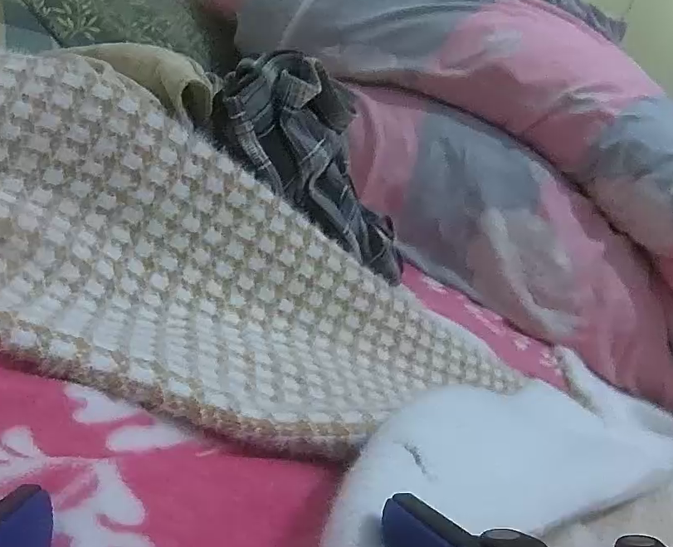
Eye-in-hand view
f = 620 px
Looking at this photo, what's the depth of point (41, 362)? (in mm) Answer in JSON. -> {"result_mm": 185}
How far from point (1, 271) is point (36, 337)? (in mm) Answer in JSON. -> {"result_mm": 33}
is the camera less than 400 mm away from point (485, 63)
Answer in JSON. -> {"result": false}
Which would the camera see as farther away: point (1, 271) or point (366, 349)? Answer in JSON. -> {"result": "point (366, 349)"}
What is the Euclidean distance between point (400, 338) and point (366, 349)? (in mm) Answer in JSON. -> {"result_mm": 25}
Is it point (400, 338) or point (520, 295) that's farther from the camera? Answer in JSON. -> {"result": "point (520, 295)"}
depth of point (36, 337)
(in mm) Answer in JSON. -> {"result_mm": 188}
